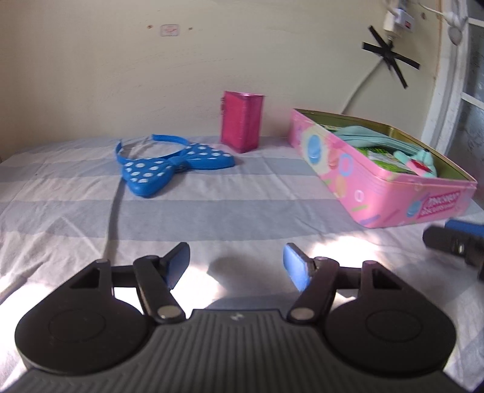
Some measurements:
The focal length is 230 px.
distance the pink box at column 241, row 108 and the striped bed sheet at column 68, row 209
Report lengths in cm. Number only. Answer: 28.3
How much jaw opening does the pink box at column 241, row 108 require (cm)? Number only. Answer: 6.6
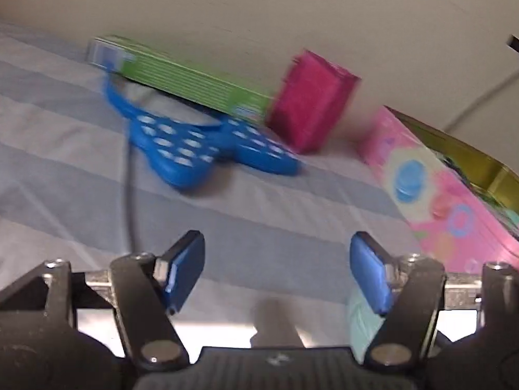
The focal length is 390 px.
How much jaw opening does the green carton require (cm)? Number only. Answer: 3.4
